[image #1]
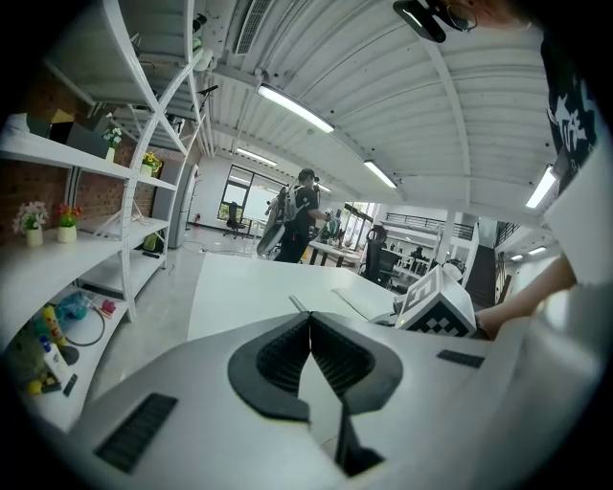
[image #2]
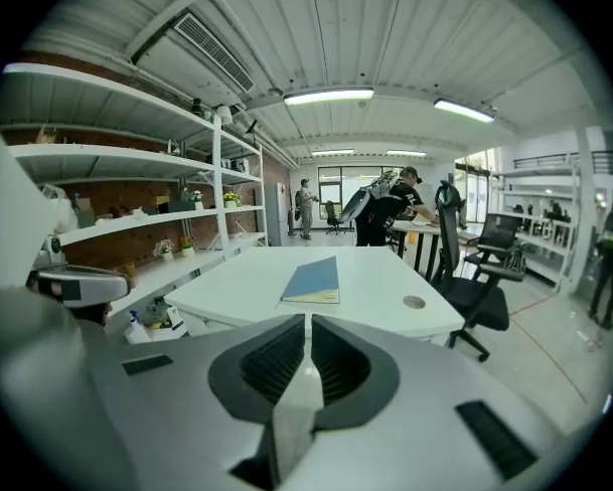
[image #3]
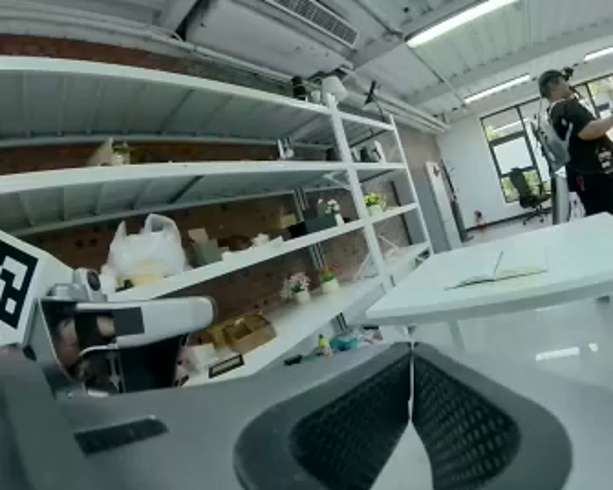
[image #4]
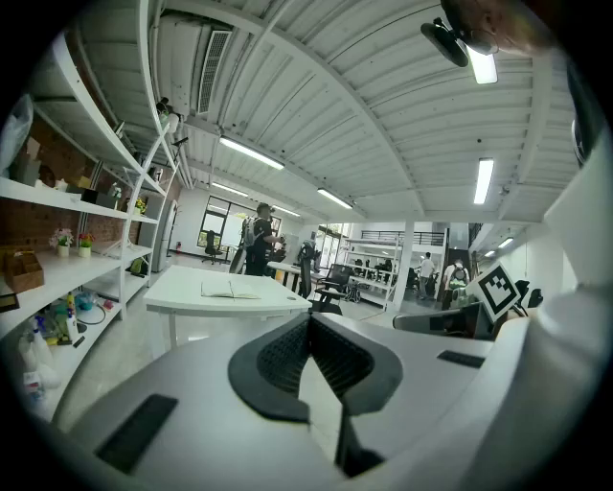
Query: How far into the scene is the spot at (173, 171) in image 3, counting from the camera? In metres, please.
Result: 1.14
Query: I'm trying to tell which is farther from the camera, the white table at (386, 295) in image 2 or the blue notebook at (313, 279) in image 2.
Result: blue notebook
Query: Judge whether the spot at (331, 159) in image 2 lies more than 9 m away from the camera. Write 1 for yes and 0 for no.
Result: 0
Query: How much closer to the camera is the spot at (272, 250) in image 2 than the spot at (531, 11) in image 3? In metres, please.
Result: 0.93
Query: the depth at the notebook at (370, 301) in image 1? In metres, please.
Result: 0.48
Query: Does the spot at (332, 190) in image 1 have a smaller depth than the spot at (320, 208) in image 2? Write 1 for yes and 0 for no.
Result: 1
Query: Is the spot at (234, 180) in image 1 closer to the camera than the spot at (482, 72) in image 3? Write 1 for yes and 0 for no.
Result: 0
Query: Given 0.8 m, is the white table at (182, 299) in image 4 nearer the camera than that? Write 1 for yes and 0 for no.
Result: 1
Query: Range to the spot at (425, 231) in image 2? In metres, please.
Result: 1.40
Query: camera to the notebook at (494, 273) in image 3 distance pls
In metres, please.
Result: 0.62
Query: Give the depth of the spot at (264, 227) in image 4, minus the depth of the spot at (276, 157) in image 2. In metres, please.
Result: -2.07
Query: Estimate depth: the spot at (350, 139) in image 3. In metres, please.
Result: 2.68
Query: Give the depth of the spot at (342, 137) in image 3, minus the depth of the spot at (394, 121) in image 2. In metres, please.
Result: -0.52
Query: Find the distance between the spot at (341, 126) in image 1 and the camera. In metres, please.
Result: 2.11
